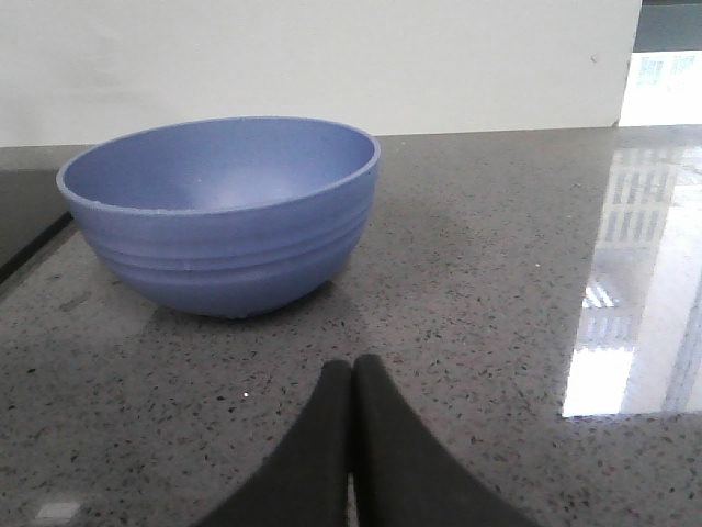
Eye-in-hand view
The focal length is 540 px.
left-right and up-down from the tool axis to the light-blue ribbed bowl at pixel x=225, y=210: left by 47 millimeters, up by 16 millimeters
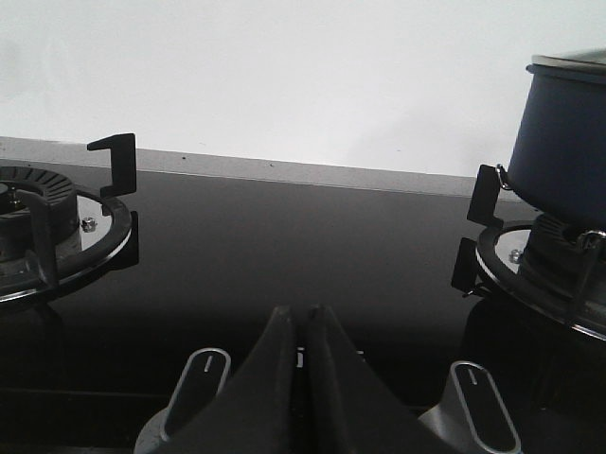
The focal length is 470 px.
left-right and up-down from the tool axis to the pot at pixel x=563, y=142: right by 153 millimeters, up by 12 millimeters
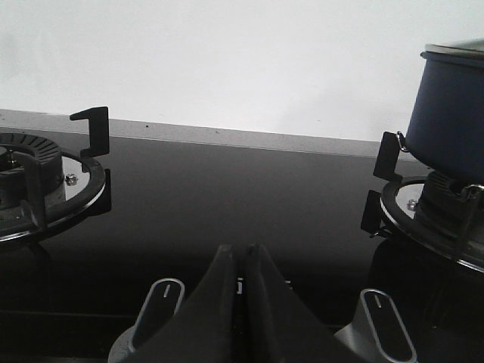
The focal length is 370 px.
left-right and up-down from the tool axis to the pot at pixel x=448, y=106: right by 153 millimeters, up by 17 millimeters
